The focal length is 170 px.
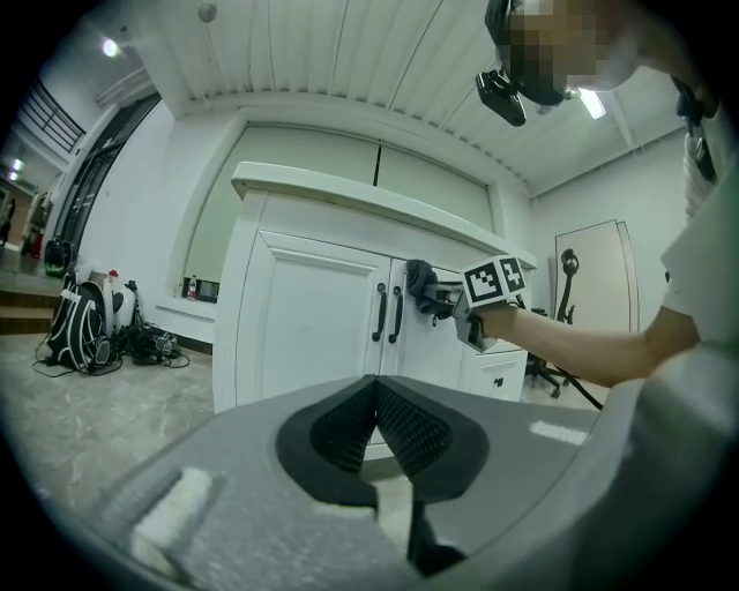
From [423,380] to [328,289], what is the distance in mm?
305

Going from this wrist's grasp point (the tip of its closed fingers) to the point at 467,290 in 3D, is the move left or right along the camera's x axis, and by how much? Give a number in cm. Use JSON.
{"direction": "right", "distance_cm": 14.5}

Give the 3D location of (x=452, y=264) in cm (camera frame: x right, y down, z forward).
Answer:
(21.3, -6.9, 43.1)

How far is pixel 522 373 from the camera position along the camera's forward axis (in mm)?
511

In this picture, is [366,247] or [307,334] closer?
[307,334]

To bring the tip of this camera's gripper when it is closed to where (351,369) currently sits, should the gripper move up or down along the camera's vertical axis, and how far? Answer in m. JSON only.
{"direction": "down", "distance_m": 0.106}

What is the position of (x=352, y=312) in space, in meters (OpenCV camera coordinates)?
(-0.036, 0.042, 0.345)

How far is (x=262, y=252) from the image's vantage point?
295mm

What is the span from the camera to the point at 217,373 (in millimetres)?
247

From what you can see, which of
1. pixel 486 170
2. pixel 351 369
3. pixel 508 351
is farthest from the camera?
pixel 486 170

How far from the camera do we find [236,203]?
1.311m

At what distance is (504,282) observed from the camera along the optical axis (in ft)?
0.698

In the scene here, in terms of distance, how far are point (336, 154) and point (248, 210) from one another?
1.873m

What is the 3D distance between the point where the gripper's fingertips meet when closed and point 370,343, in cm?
24.3

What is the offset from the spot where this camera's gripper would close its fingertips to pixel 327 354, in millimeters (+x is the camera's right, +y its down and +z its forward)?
(-93, 71, 212)

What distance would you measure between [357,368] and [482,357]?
37.2cm

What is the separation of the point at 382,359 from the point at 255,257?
324 mm

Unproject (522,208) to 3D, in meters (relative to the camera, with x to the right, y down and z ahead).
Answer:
(2.338, -1.284, 2.035)

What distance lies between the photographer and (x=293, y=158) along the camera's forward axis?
1.478 metres

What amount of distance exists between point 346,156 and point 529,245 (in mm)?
2689

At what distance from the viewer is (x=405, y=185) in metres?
1.755

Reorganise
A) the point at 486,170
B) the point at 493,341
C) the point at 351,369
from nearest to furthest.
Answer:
the point at 493,341, the point at 351,369, the point at 486,170

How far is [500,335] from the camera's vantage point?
0.243m

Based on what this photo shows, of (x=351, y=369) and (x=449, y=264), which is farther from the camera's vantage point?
(x=449, y=264)

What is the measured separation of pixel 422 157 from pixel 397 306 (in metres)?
2.403

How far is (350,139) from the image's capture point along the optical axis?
1.656 m

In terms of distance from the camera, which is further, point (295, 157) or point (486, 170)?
point (486, 170)
